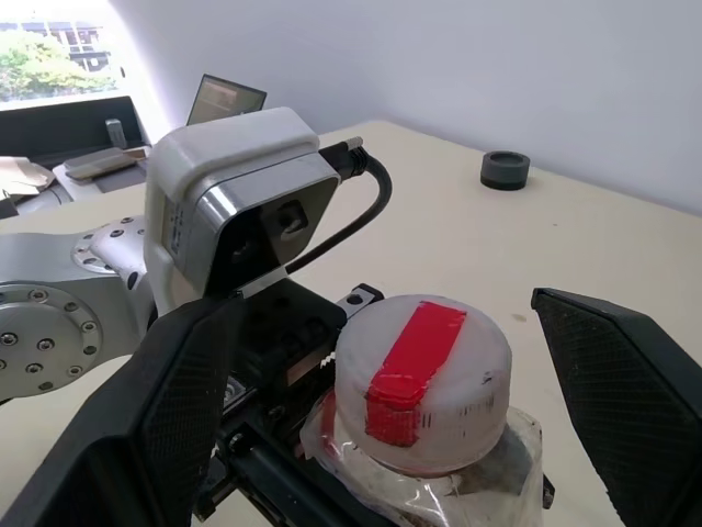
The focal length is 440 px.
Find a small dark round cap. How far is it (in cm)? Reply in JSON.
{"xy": [506, 169], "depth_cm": 58.3}
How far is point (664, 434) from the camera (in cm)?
6.3
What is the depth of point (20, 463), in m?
0.27
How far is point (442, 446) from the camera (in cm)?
8.7
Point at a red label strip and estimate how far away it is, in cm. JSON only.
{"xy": [420, 351], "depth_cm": 9.2}
